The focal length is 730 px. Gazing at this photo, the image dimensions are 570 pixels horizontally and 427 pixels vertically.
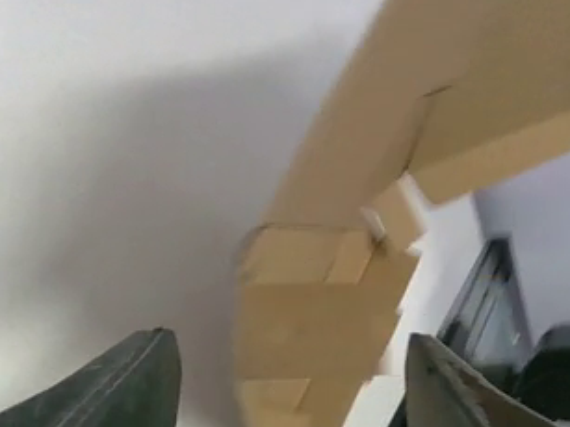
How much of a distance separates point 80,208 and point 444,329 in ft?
1.45

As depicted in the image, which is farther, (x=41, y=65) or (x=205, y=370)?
(x=205, y=370)

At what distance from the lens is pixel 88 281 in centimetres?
29.6

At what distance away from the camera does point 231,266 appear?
0.38 metres

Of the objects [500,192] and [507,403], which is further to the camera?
[500,192]

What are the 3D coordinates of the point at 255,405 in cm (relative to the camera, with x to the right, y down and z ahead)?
(-1.5, 9.7, 36.0)

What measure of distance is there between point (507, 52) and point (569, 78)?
3.13 inches

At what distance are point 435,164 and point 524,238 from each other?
0.46m

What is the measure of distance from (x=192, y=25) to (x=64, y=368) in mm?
200

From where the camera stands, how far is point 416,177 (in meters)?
0.42

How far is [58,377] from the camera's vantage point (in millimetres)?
274

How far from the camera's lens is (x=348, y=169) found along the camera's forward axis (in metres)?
0.17

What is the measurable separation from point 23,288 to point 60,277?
0.02m

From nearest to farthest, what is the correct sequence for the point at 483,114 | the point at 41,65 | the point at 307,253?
the point at 307,253 → the point at 41,65 → the point at 483,114

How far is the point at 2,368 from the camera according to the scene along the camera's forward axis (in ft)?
0.83

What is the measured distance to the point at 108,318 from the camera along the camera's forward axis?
0.30m

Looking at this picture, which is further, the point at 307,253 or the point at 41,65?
the point at 41,65

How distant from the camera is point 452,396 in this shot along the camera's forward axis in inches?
4.05

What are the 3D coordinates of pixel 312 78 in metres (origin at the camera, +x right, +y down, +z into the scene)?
(0.020, -0.092, 0.509)

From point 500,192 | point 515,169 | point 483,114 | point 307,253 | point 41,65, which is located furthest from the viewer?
point 500,192

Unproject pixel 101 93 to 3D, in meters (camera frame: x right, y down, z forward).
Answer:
(-0.080, -0.052, 0.324)

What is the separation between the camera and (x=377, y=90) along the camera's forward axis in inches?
6.92

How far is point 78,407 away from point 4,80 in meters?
0.21
